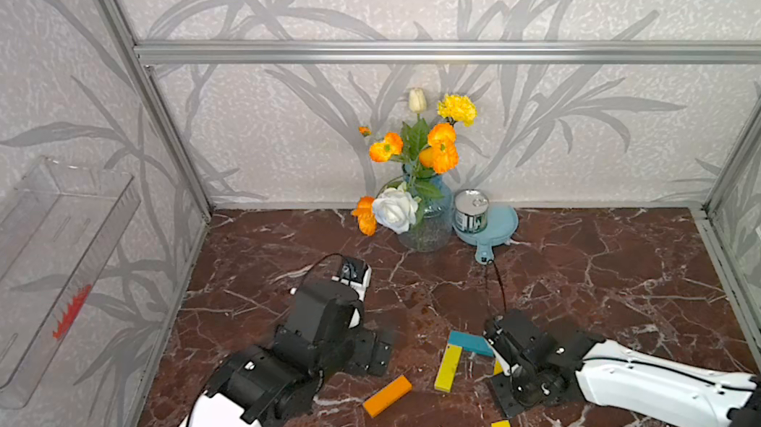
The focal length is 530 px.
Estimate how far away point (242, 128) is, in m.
1.109
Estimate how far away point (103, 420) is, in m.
0.909
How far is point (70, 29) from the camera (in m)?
0.828
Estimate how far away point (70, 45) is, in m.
0.827
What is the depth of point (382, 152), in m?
0.836
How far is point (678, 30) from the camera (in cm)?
95.9
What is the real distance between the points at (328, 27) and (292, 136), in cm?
26.3
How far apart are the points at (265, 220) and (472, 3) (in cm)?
64.9
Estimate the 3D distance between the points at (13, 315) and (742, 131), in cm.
132.0
